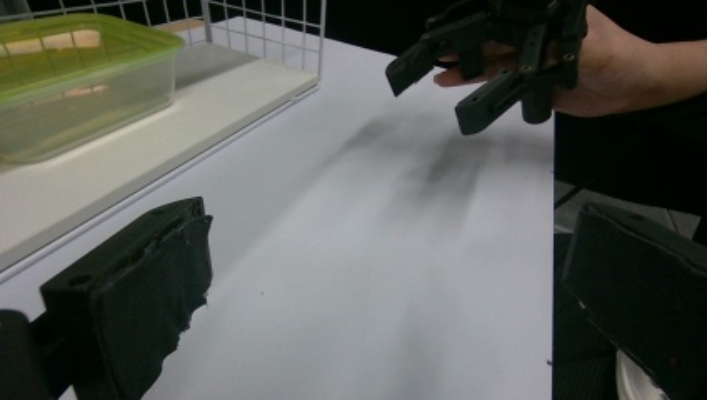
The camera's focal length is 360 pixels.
| range point column 130, row 122 to the container seen at column 75, row 82 | 6.0 cm. |
| the container seen at column 75, row 82 depth value | 21.4 cm. |
| camera depth of point column 174, row 329 | 7.4 cm. |
